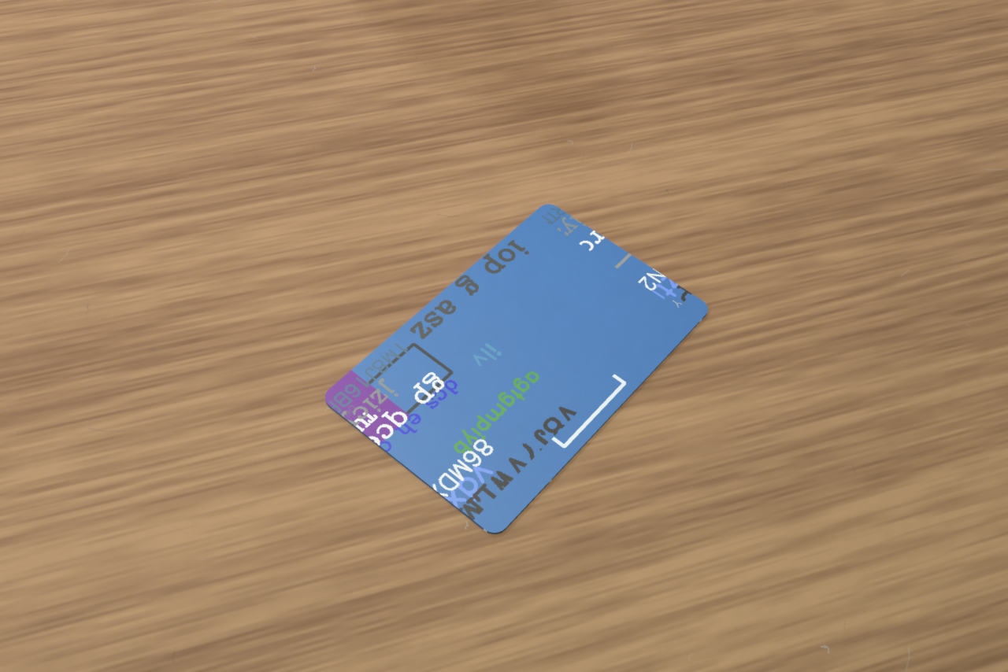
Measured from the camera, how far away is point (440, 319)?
0.886ft

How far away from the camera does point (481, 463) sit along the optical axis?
247 mm

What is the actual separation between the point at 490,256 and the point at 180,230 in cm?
8.0

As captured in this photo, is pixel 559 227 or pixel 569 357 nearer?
pixel 569 357

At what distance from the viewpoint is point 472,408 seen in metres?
0.255

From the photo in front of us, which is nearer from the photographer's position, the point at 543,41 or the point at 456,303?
the point at 456,303

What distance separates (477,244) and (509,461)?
0.066 meters

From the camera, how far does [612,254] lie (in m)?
0.286

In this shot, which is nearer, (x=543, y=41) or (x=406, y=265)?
(x=406, y=265)

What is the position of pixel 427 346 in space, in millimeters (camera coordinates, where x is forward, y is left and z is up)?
(265, 19, -3)

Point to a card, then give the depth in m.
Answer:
[516, 365], 0.263 m

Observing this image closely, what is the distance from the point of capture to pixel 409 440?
24.9 cm

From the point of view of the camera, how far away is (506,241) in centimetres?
28.6

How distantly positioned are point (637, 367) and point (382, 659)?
93mm

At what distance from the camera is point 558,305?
0.275 metres

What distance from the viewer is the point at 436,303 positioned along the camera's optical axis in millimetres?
273

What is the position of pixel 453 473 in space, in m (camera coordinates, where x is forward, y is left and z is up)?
(0.245, 0.011, -0.031)

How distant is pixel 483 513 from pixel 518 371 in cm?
3.9
